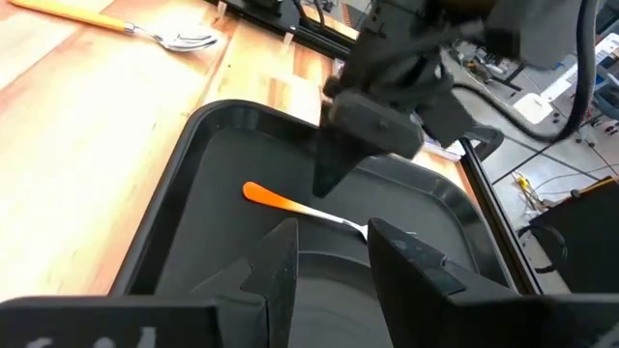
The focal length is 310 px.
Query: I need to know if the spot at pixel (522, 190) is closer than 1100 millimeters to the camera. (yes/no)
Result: No
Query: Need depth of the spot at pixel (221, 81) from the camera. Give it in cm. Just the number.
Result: 36.3
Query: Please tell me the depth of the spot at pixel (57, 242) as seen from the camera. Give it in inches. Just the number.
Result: 7.6
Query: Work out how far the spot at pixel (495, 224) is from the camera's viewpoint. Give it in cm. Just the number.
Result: 41.6
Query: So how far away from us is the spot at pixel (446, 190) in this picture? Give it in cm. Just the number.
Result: 39.9
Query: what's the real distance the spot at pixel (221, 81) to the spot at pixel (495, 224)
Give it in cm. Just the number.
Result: 39.9
